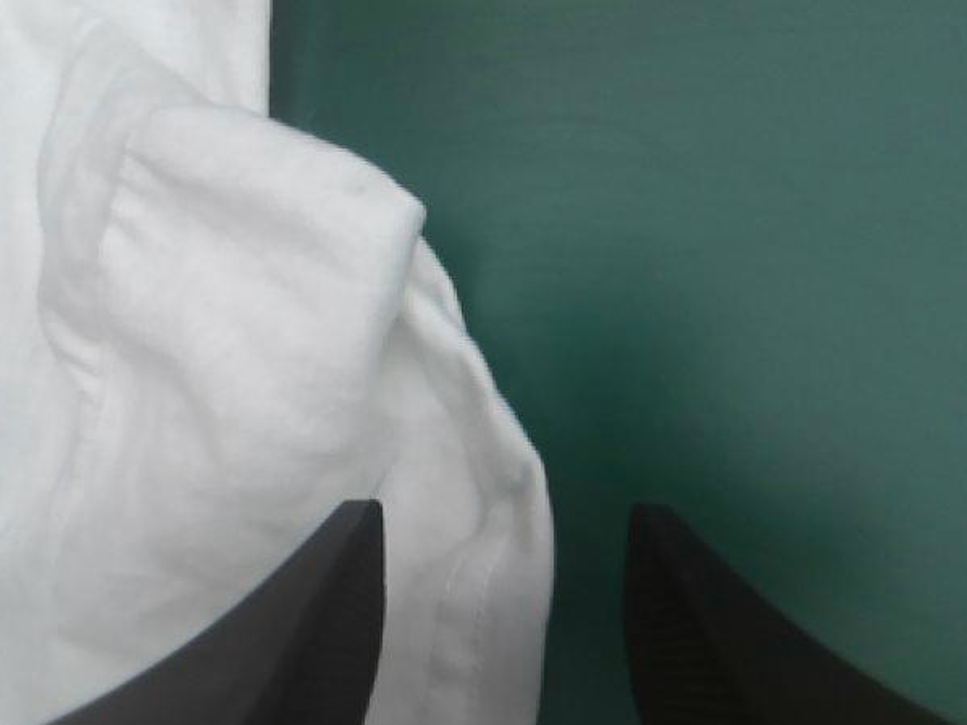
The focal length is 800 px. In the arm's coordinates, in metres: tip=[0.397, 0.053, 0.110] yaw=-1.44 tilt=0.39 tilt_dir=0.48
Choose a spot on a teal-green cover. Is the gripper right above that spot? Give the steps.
Teal-green cover: pixel (756, 244)
Where the gripper would land: (519, 528)
Error right in the image ≈ 0.041 m
Error up in the image ≈ 0.052 m
Image right, in the arm's axes = (cos(yaw), sin(yaw)) = (cos(-1.44), sin(-1.44)) = (0.130, -0.991)
Image up, in the arm's axes = (-sin(yaw), cos(yaw)) = (0.991, 0.130)
Move = error right · image right + error up · image up = 0.041 · (0.130, -0.991) + 0.052 · (0.991, 0.130) = (0.057, -0.034) m
New position = tip + move = (0.397, 0.053) + (0.057, -0.034) = (0.454, 0.019) m
Distance to move = √(0.057² + (-0.034)²) = 0.066 m
Lined up (within 0.02 m)? 0.066 ≥ 0.02, so no
